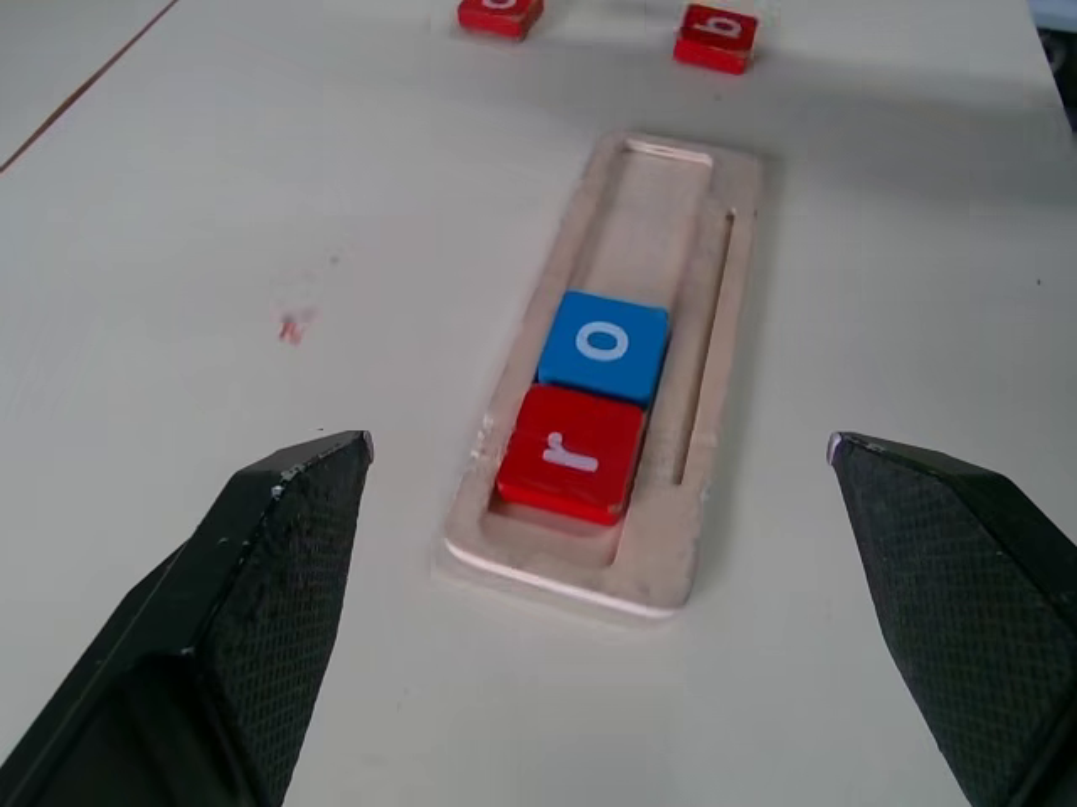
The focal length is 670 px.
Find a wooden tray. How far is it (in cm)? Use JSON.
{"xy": [660, 222], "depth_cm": 21.2}
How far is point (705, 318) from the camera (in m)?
0.191
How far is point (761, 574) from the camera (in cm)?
15.4
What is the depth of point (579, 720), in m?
0.139
